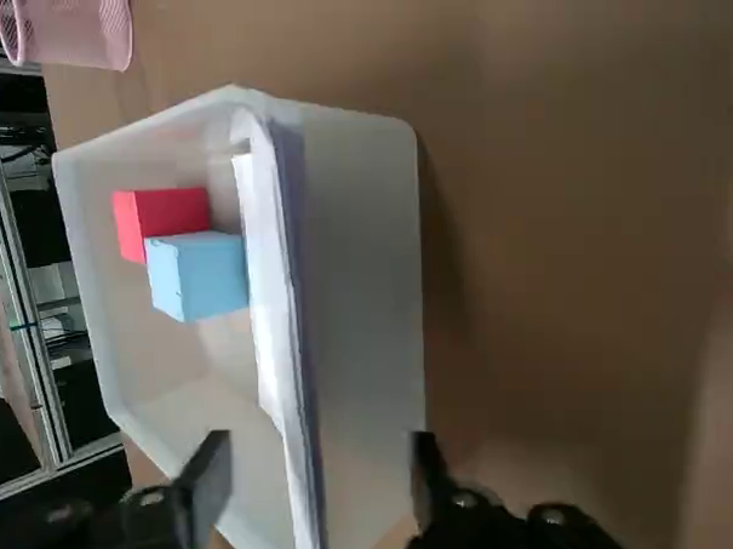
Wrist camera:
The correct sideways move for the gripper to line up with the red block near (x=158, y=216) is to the left.
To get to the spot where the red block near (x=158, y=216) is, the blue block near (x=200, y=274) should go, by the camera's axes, 4.6cm to the left, 5.0cm up and 3.2cm forward.
